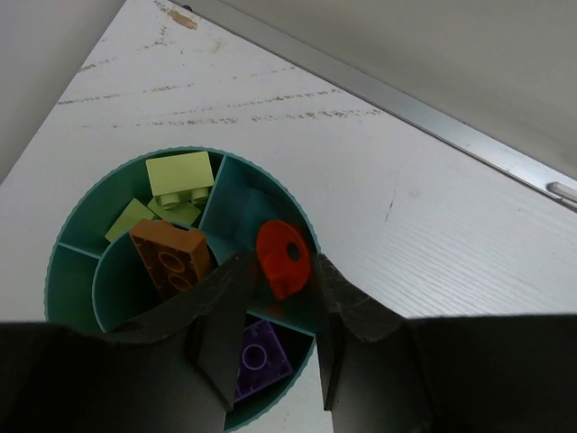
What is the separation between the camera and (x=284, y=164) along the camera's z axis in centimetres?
28.3

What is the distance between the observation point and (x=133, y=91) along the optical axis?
304 mm

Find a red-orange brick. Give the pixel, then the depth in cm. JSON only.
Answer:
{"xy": [284, 244], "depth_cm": 22.7}

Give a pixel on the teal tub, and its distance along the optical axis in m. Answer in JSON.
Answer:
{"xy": [115, 275], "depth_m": 0.169}

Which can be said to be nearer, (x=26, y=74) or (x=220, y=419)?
(x=220, y=419)

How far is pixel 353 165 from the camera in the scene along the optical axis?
0.28 m

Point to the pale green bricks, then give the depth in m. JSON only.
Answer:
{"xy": [181, 174], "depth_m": 0.184}

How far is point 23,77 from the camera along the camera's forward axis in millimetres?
292

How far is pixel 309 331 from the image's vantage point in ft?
0.55

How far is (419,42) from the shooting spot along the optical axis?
275mm

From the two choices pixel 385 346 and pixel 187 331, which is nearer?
pixel 385 346

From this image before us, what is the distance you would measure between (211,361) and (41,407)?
0.06 meters

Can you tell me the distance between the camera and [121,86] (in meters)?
0.31

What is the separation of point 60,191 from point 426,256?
0.998 ft

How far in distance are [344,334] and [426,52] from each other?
10.90 inches

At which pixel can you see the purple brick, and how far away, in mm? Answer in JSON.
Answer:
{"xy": [263, 356], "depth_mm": 185}

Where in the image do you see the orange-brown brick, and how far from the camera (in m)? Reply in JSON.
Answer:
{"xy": [169, 257], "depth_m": 0.156}

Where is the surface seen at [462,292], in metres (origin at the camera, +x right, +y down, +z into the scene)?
(0.127, 0.052, 0.258)

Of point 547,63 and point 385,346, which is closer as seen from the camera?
point 385,346

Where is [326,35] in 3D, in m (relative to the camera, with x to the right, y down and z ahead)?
(0.031, -0.159, 0.300)

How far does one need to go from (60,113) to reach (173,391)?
0.33m

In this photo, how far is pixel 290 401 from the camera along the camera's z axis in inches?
10.17
